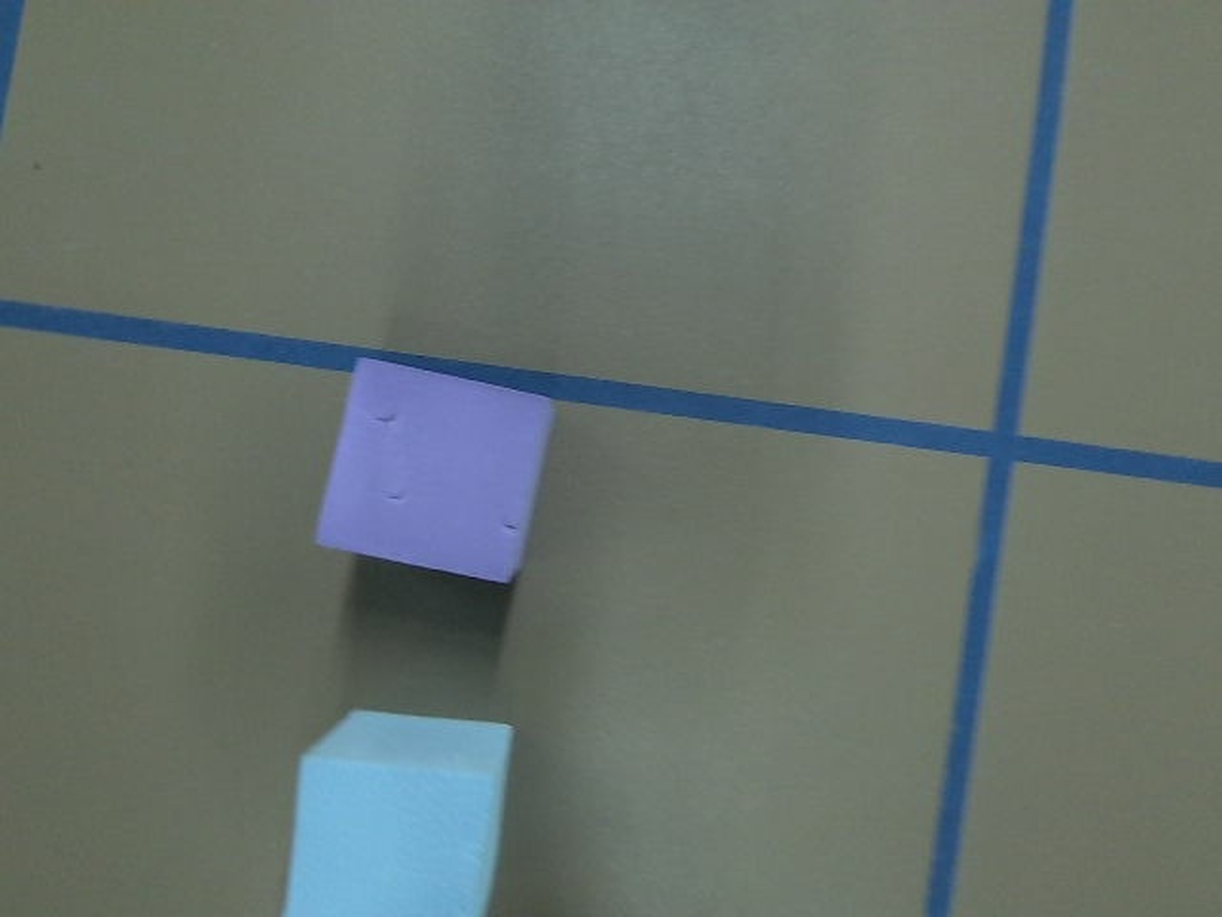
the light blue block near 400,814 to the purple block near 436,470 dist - 107 mm.
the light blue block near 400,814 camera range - 272 mm.
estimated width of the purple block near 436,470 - 63 mm.
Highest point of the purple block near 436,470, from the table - 60 mm.
